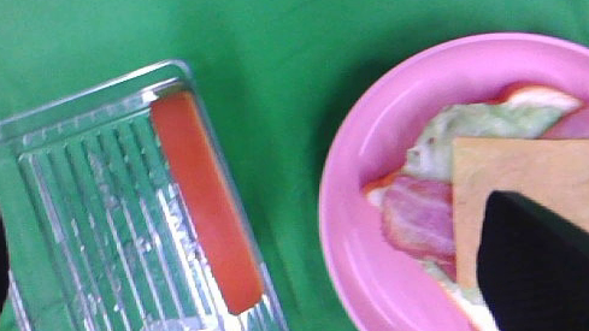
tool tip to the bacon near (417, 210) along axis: 178 millimetres
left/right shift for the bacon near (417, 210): 99 millimetres to the right
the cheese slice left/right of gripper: Right
